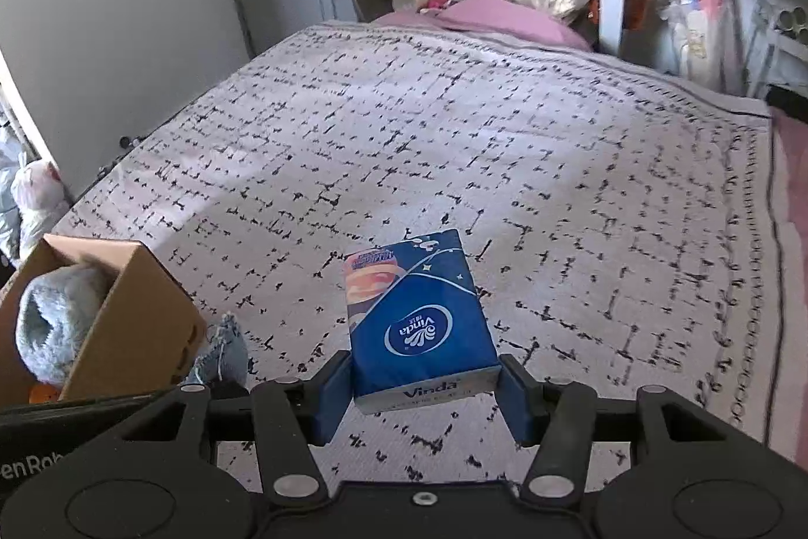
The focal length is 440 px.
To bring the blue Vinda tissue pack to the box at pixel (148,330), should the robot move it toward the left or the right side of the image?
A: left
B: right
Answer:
A
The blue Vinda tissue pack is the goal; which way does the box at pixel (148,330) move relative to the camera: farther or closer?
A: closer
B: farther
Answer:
A
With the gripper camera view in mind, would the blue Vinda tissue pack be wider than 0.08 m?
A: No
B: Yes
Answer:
A
